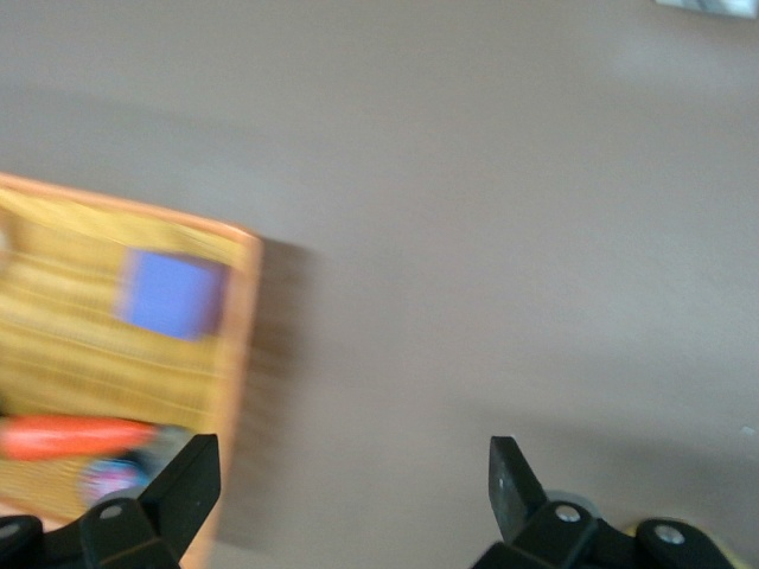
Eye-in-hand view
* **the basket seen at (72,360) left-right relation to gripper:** Left
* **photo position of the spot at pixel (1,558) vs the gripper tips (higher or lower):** Lower
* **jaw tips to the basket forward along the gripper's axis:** 11 inches
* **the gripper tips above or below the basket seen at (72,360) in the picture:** Below
